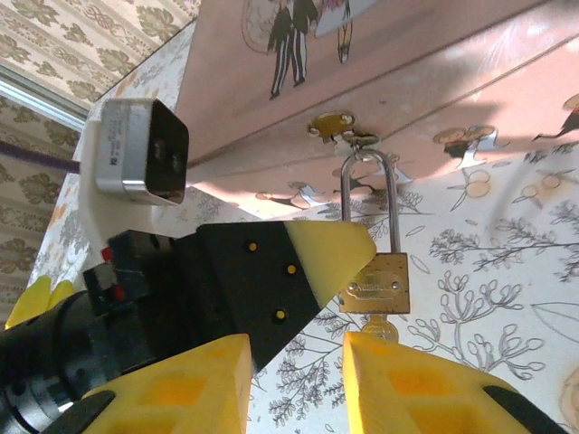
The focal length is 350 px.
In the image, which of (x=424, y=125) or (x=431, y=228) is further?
(x=431, y=228)

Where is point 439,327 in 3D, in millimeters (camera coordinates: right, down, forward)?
(70, 53, 168)

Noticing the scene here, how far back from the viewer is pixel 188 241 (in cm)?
14.1

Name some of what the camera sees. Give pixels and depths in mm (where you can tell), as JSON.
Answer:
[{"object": "pink tin box", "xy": [362, 54], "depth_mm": 139}, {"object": "little hasp", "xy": [331, 122], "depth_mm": 153}, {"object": "flowery counter", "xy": [507, 271], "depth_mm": 157}, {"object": "padlock", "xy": [375, 282], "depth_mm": 147}, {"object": "key", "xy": [381, 329]}]

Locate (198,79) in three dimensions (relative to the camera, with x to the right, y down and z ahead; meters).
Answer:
(-0.061, -0.090, 0.231)

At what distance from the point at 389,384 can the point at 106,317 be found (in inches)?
3.69

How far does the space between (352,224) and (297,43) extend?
93 millimetres

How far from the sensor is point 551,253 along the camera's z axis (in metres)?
0.149

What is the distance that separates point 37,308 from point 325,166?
16.27 inches

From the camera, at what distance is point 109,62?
64.3 cm

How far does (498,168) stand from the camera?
17.4 cm

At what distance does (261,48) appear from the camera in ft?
0.629

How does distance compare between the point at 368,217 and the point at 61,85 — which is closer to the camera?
the point at 368,217

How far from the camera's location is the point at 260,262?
134 mm

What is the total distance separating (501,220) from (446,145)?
4.4 centimetres

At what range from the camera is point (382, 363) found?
0.072 m

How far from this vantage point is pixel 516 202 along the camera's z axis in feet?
0.538

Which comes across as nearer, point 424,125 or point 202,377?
point 202,377
